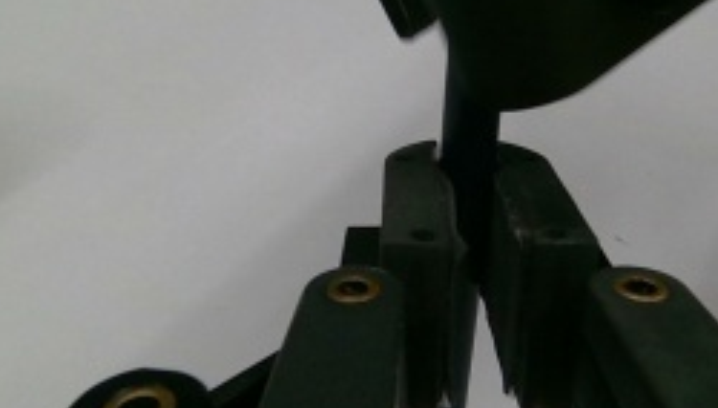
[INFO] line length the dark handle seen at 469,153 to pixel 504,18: 3 cm.
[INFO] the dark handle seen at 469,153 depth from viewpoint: 9 cm.
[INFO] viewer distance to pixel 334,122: 25 cm.
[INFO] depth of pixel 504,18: 6 cm.
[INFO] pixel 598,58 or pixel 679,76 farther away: Pixel 679,76.
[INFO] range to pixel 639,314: 7 cm.
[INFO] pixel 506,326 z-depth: 9 cm.
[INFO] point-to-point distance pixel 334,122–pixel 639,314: 20 cm.
